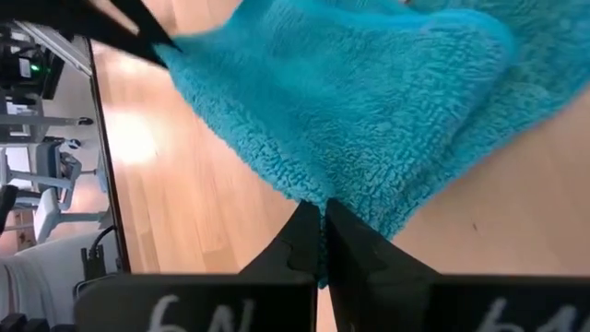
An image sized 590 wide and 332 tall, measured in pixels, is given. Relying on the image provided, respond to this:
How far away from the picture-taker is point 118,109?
1.298 feet

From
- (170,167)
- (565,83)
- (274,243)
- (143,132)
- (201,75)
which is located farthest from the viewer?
(143,132)

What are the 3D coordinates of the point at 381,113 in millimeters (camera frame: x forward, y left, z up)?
(124, -36, 22)

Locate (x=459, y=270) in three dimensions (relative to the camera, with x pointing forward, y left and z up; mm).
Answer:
(122, -68, -43)

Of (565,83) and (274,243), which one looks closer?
(274,243)

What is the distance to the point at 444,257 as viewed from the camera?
0.413ft

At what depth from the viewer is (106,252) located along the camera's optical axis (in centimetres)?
39.8

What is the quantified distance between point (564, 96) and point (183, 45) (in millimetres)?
176

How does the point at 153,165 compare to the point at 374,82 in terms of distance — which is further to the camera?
the point at 153,165

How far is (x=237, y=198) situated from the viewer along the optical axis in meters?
0.224

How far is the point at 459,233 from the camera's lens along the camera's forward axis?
0.122m

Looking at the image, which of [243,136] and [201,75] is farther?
[201,75]

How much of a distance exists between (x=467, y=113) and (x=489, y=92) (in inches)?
0.44

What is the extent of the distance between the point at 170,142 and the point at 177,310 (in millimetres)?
286

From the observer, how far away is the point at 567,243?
0.099 meters

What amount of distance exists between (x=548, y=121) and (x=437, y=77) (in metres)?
0.039

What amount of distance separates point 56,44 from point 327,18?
486 mm

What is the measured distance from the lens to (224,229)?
0.777ft

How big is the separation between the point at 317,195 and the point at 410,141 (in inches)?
1.64

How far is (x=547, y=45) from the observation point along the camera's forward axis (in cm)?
10.1

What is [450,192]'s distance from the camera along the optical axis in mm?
124

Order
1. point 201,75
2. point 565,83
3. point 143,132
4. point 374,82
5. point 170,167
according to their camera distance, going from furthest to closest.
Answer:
point 143,132 > point 170,167 > point 201,75 > point 374,82 > point 565,83

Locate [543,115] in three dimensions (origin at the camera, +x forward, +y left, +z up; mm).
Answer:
(102, -86, 18)
